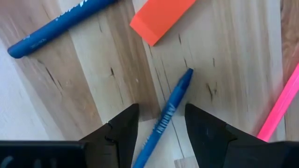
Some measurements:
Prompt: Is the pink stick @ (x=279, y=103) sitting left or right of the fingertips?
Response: right

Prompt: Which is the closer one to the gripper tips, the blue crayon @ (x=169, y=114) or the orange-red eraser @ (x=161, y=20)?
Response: the blue crayon

